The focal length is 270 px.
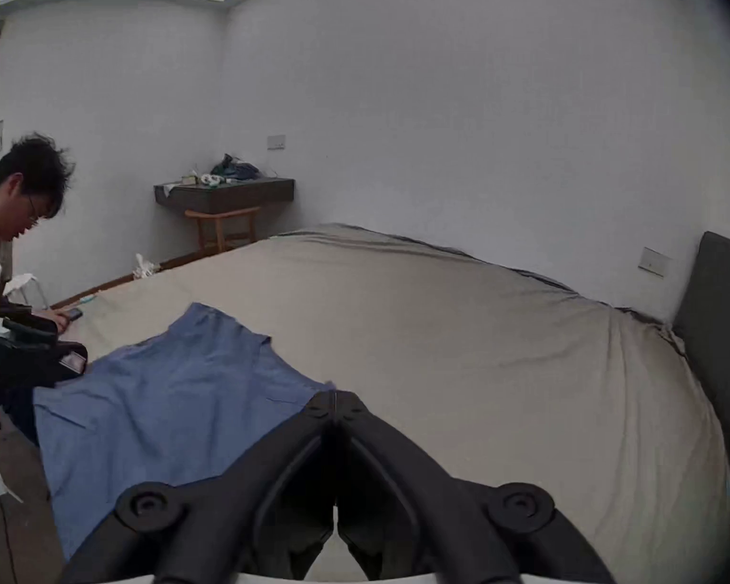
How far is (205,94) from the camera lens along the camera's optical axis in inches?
61.52

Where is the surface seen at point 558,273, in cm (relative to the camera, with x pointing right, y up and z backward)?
(88.2, 7.7, -103.8)

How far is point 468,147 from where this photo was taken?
1049mm

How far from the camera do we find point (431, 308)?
760 mm

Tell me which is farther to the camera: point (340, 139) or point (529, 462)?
point (340, 139)

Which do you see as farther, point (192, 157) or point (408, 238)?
point (192, 157)

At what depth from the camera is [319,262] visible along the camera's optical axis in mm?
980

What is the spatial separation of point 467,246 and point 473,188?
27.2 cm

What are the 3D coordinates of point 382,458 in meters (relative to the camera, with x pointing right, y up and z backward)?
(0.006, -0.048, -0.069)

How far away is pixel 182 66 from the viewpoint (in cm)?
128.5

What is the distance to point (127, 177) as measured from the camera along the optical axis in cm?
133.3

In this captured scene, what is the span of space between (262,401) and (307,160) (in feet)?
4.846

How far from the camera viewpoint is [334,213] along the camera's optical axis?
1.539 metres

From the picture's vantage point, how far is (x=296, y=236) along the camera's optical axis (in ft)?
4.137

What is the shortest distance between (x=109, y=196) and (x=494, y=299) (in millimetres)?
2395

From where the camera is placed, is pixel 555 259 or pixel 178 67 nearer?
pixel 555 259

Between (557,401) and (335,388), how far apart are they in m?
0.459

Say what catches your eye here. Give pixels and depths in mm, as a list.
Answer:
- shirt (177, 403): 357 mm
